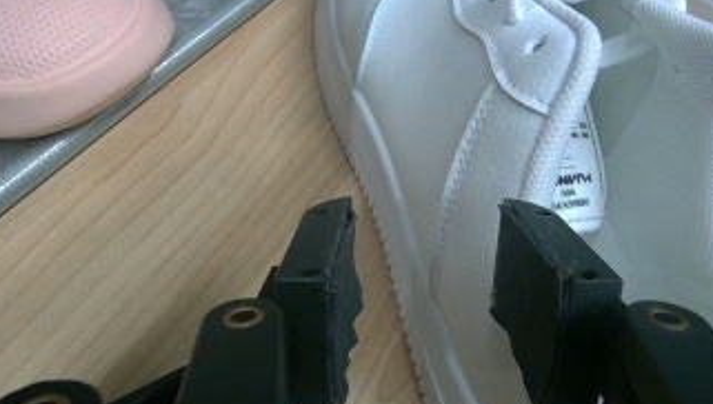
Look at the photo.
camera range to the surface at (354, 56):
6.8 in
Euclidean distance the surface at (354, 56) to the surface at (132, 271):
4.2 in
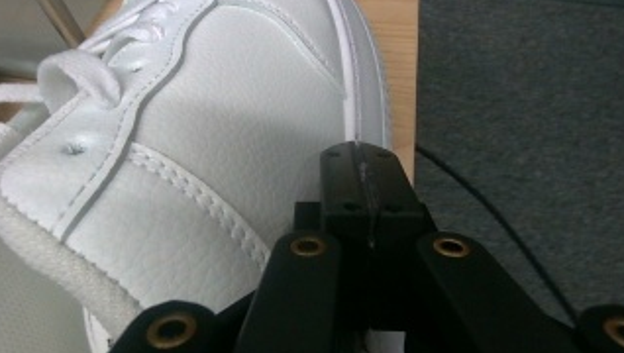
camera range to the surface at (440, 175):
34.8 in
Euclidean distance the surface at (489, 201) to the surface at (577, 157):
8.9 in
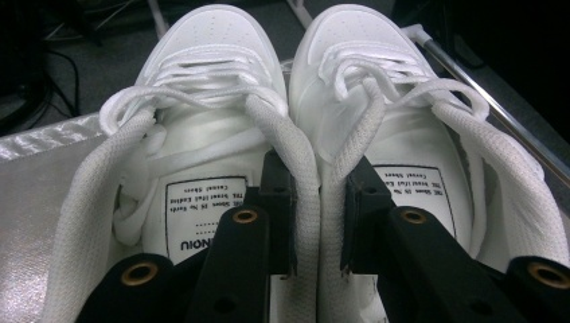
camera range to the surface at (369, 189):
3.2 in
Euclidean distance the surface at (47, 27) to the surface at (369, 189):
78.1 in
